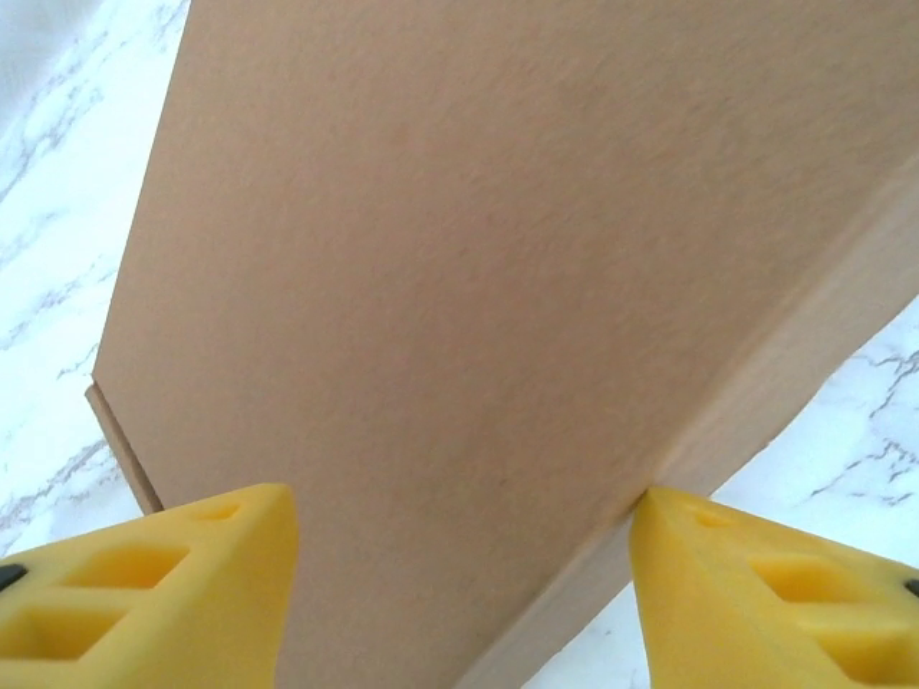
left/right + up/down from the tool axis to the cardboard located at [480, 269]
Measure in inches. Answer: Right by 0.1 in, then up by 1.4 in
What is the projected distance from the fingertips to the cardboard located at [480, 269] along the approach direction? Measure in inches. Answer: Roughly 1.0 in
